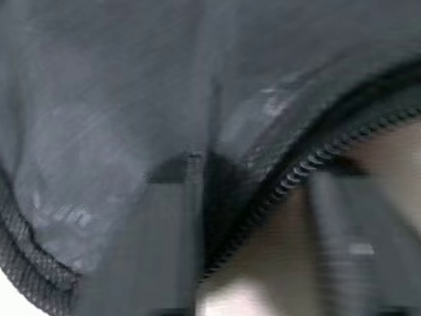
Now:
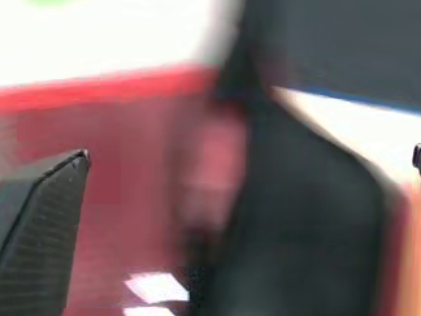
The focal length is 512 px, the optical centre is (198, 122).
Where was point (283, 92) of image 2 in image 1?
out of view
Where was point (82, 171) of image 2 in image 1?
on the gripper
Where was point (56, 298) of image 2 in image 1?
on the gripper
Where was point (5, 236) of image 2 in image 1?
on the gripper
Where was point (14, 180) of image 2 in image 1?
on the gripper
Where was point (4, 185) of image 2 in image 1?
on the gripper
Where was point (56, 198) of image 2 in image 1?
on the gripper
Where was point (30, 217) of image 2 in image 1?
on the gripper
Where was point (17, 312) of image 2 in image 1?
on the gripper
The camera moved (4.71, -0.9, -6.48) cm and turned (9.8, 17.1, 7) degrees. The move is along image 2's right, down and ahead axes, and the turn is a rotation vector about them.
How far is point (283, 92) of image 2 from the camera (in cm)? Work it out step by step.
Match in image 1: out of view, so can't triangulate
Estimated depth ≈ 18.4 cm
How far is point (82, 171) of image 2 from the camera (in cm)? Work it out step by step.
Match in image 1: it moves with the camera, so can't triangulate
Estimated depth ≈ 10.1 cm
